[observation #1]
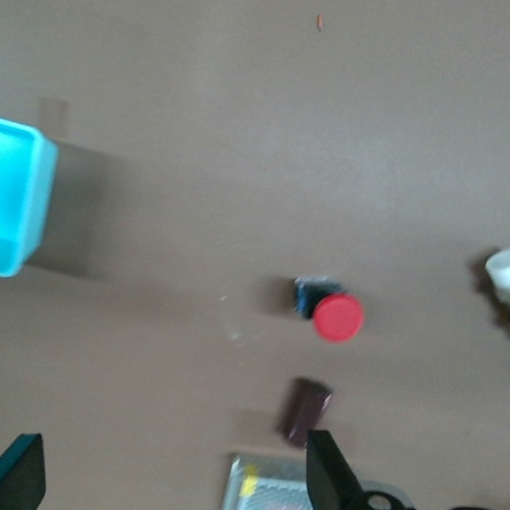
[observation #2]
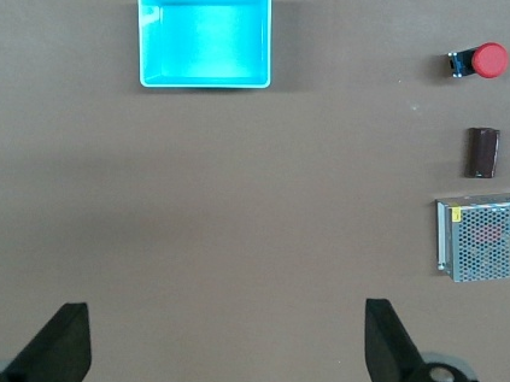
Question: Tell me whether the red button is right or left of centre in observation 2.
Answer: right

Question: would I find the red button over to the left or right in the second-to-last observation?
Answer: right

